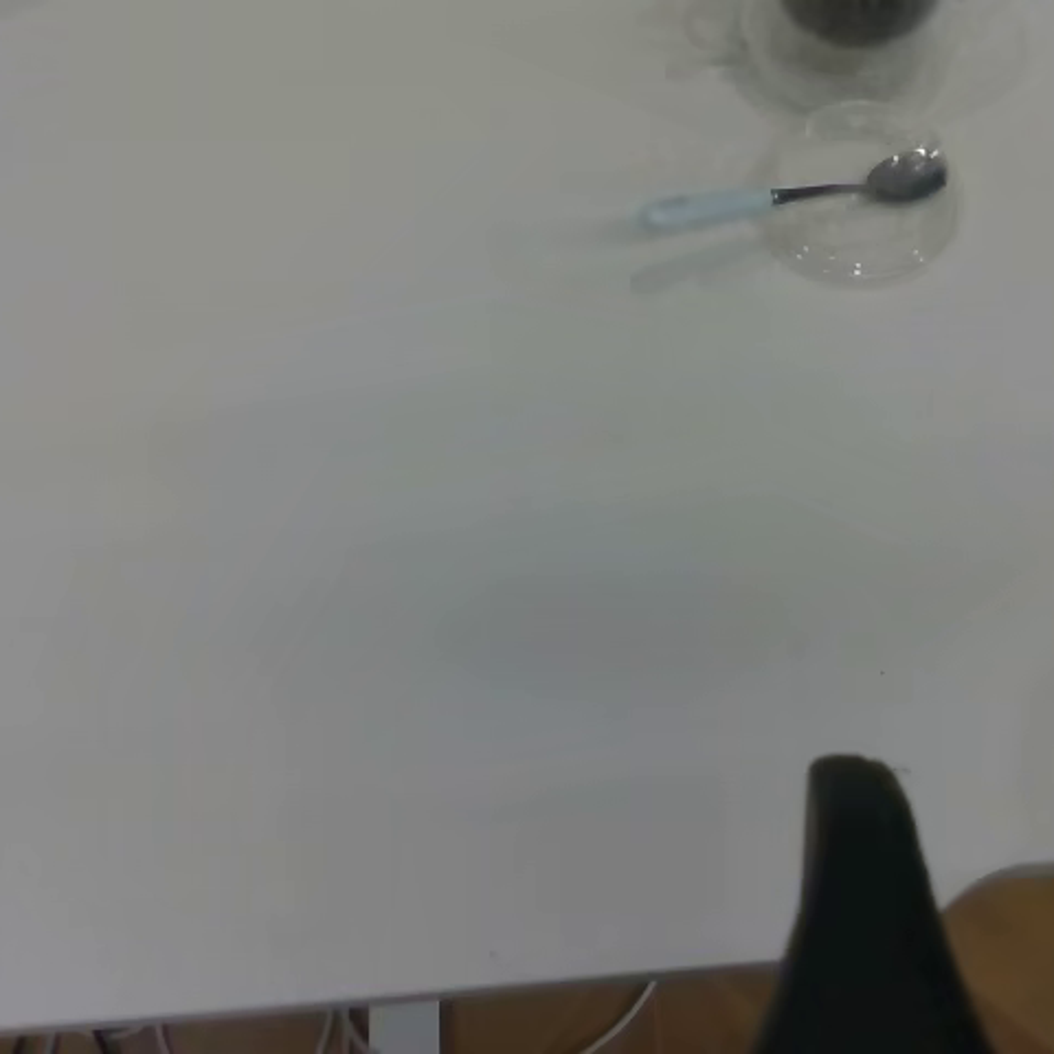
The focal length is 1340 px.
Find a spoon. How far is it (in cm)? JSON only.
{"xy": [905, 176], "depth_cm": 57.6}
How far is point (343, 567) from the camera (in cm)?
50.6
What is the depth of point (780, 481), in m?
0.520
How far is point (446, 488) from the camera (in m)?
0.520
